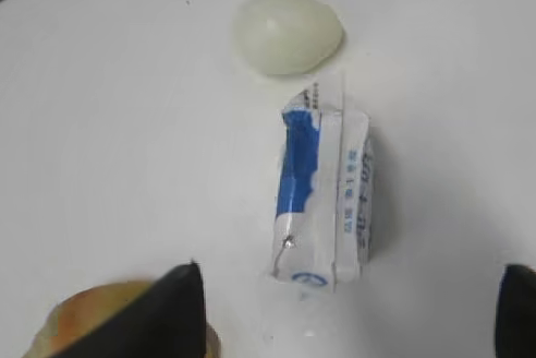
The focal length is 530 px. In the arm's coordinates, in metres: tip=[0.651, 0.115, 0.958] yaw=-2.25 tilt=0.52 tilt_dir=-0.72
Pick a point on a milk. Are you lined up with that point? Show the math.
Milk: at (320, 195)
Going straight down, the gripper lands at: (338, 279)
Error right in the image ≈ -0.007 m
Error up in the image ≈ 0.031 m
Image right, in the arm's axes = (cos(yaw), sin(yaw)) = (cos(-2.25), sin(-2.25)) = (-0.628, -0.778)
Image up, in the arm's axes = (-sin(yaw), cos(yaw)) = (0.778, -0.628)
Move = error right · image right + error up · image up = -0.007 · (-0.628, -0.778) + 0.031 · (0.778, -0.628) = (0.029, -0.014) m
Target = tip + move = (0.651, 0.115) + (0.029, -0.014) = (0.680, 0.101) m
Length of the move = √(0.029² + (-0.014)²) = 0.032 m
Lined up (within 0.02 m)? 0.032 ≥ 0.02, so no
